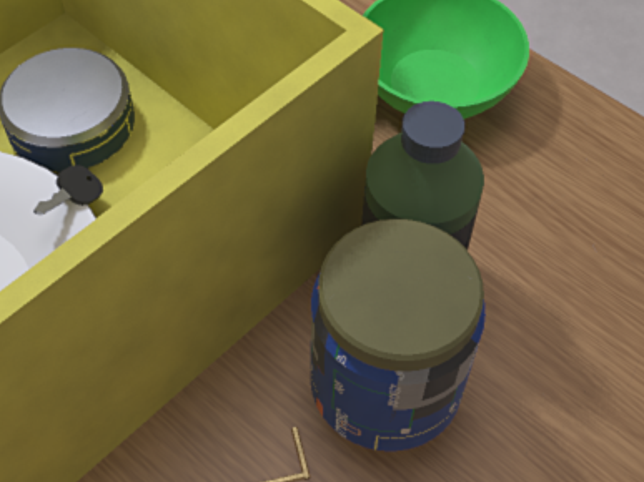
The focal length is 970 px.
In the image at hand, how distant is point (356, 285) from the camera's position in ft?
1.515

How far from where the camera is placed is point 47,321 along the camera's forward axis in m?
0.402

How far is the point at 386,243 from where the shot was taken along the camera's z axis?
47.5 centimetres

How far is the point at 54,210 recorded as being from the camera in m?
0.594

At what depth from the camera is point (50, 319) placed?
0.403 m

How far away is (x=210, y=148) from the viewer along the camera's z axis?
1.401ft

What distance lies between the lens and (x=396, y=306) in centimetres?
45.6
